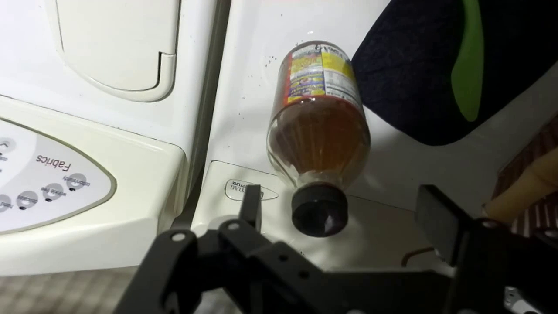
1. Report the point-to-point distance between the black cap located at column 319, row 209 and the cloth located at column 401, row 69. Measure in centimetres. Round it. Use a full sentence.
The distance separating the black cap located at column 319, row 209 and the cloth located at column 401, row 69 is roughly 19 centimetres.
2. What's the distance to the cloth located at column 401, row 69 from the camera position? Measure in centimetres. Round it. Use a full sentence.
From the lens, the cloth located at column 401, row 69 is about 30 centimetres away.
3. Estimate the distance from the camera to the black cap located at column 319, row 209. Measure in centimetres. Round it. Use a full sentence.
The image puts the black cap located at column 319, row 209 at a depth of 17 centimetres.
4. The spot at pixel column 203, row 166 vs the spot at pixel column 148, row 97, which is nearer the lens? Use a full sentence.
Of the spot at pixel column 203, row 166 and the spot at pixel column 148, row 97, the one in front from the camera's view is the spot at pixel column 148, row 97.
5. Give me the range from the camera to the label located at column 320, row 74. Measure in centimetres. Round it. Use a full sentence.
In this image, the depth of the label located at column 320, row 74 is roughly 24 centimetres.
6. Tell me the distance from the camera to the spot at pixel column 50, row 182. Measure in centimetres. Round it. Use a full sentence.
The distance from the camera to the spot at pixel column 50, row 182 is 34 centimetres.
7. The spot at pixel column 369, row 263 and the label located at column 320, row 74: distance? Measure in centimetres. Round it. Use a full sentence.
The spot at pixel column 369, row 263 and the label located at column 320, row 74 are 26 centimetres apart.
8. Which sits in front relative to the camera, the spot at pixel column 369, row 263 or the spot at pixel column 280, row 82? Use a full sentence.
Measured from the camera, the closer of the spot at pixel column 369, row 263 and the spot at pixel column 280, row 82 is the spot at pixel column 280, row 82.
